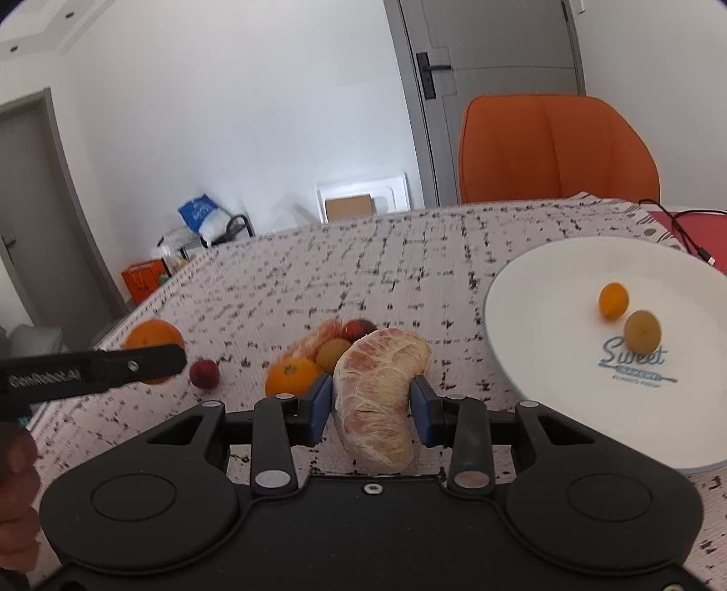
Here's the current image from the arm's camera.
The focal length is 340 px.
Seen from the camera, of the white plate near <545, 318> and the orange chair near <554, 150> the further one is the orange chair.
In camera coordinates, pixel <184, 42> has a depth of 127 centimeters.
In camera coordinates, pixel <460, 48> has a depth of 119 centimeters.
